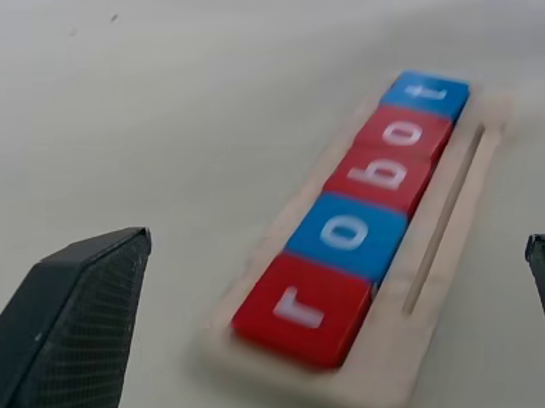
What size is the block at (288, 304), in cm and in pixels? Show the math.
True size ≈ 3.0 cm
Edges: (252, 289), (357, 332)
Apparent size = √((357 − 252)² + (332 − 289)²) = 113 px
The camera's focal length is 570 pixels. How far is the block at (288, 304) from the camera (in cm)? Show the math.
Depth = focal length × true size / apparent size = 570 × 3.0 / 113 = 15.1 cm
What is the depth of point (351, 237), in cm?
16.7
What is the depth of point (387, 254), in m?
0.162
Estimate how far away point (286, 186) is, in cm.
20.6
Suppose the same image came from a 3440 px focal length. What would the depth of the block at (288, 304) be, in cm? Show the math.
Depth = focal length × true size / apparent size = 3440 × 3.0 / 113 = 91.3 cm
